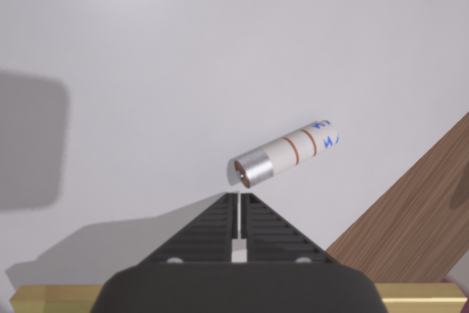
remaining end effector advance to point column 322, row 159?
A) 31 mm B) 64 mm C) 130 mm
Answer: A
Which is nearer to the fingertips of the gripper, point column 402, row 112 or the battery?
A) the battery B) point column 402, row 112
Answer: A
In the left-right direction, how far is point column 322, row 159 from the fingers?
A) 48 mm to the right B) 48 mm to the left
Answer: A
